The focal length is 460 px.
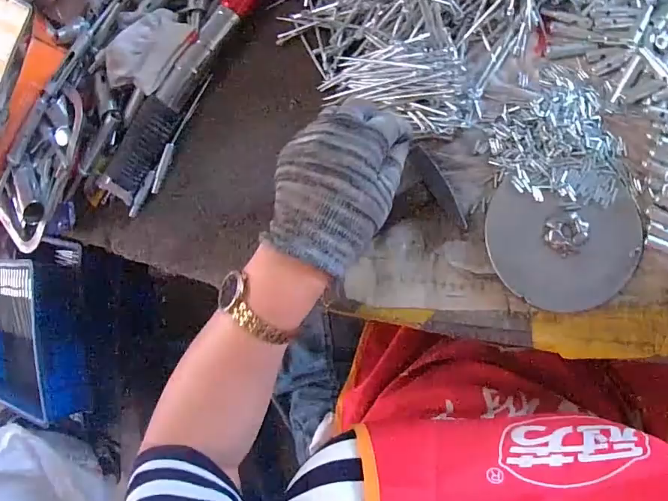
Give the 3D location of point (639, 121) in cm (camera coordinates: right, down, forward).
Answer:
(25.8, -11.1, 32.1)

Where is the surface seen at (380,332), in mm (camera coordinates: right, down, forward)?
(47, 87, 491)

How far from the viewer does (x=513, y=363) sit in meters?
0.405

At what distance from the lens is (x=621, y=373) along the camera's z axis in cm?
40.5

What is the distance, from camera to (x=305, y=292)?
0.309m

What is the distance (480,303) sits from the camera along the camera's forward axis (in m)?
0.344

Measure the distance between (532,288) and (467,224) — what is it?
7.2 centimetres

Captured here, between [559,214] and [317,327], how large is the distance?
28.6 cm

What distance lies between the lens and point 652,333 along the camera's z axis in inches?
11.89

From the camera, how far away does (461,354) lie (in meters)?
0.427

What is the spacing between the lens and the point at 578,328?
1.046 feet

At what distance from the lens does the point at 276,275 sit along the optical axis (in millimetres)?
303

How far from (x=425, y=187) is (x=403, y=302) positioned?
9.3 cm

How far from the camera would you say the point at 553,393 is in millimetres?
368

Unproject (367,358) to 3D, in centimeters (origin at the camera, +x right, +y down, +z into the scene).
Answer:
(3.1, 11.2, 47.3)
